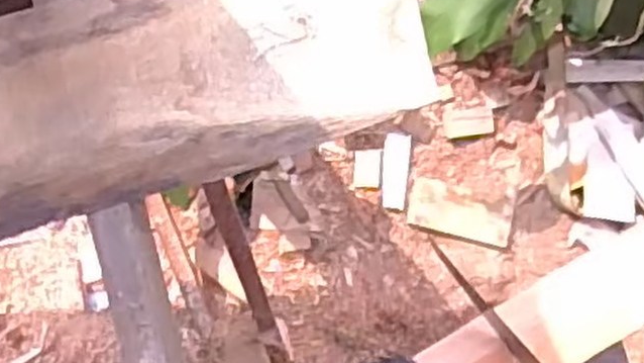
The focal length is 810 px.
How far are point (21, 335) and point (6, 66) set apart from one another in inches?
31.67

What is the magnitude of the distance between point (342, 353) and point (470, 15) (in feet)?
1.869

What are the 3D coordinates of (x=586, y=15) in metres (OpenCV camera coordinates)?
(0.358, -0.224, 1.075)

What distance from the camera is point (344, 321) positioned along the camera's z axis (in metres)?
1.265

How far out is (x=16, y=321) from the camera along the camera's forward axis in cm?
132.6

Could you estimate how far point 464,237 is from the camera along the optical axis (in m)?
1.279

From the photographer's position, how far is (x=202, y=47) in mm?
635

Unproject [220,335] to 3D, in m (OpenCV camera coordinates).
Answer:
(-0.154, 0.235, 1.256)

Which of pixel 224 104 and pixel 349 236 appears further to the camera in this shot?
pixel 349 236

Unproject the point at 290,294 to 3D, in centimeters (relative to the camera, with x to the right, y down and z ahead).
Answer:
(-4.9, 17.8, 128.7)

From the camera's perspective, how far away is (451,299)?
1241 mm

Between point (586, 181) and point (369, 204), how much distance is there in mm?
353

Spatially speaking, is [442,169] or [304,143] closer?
[304,143]

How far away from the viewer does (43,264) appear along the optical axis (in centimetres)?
138.6

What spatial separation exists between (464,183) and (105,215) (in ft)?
2.539

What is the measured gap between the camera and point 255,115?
639mm

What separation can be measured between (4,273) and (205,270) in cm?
33.0

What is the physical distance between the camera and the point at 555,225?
1.315 metres

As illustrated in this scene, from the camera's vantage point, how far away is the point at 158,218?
123.2cm

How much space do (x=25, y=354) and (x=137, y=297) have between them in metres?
0.723

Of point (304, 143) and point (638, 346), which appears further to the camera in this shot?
point (638, 346)
